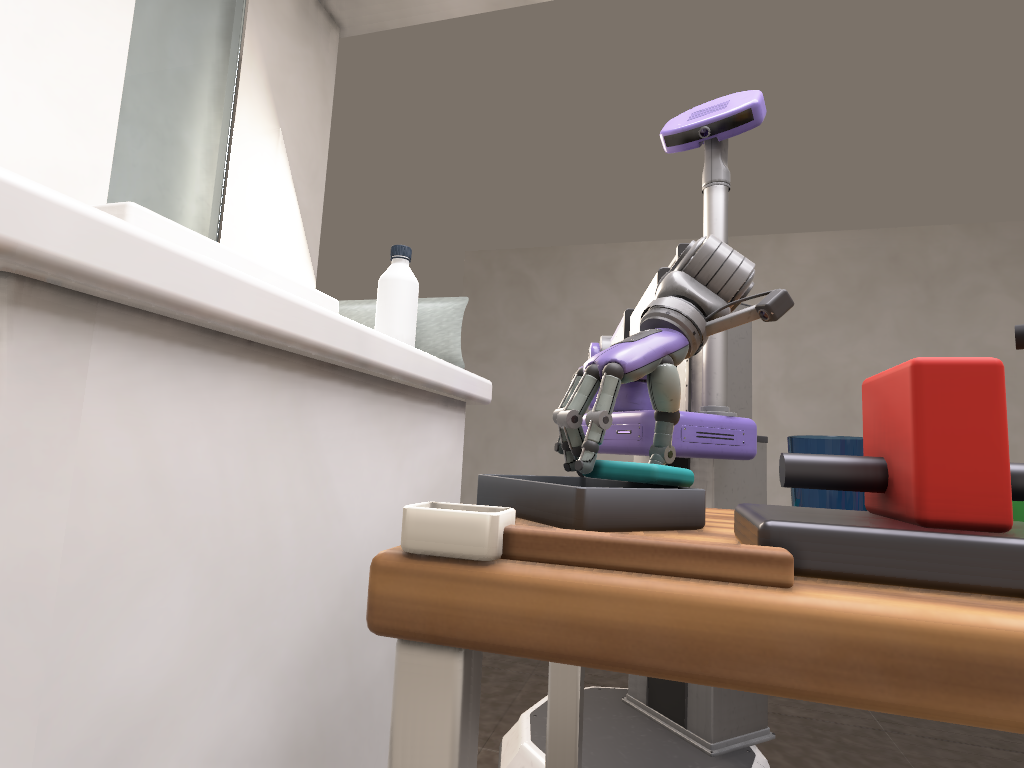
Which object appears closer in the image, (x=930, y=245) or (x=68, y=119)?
(x=68, y=119)

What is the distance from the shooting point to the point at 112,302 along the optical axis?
0.39 metres

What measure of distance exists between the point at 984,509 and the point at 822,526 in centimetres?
7.0

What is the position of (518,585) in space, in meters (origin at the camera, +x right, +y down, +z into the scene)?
(0.003, 0.089, 0.249)

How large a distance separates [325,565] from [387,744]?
12.87 inches

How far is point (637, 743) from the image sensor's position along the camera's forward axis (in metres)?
1.21

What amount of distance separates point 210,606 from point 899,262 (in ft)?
15.92

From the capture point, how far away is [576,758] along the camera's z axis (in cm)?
60.1

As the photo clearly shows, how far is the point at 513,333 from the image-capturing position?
4.83 metres

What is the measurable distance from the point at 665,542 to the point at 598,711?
1316 mm

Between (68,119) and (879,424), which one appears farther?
(68,119)

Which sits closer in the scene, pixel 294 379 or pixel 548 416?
pixel 294 379

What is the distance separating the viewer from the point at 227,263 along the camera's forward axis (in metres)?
0.74

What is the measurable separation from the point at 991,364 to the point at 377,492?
25.19 inches

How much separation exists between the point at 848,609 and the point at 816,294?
4.60 metres

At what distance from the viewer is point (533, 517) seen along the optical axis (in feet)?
1.36

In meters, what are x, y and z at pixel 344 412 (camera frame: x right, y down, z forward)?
(-0.196, 0.033, 0.663)

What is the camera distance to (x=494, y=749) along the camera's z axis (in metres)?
1.63

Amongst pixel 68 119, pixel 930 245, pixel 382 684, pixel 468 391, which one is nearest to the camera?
pixel 382 684

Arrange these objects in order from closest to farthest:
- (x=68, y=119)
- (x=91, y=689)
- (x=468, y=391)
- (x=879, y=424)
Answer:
(x=879, y=424) < (x=91, y=689) < (x=468, y=391) < (x=68, y=119)

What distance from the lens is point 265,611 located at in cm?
53.9

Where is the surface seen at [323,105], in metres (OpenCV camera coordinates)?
(-0.757, -1.118, 2.271)

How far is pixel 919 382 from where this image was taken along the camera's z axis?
0.27 m
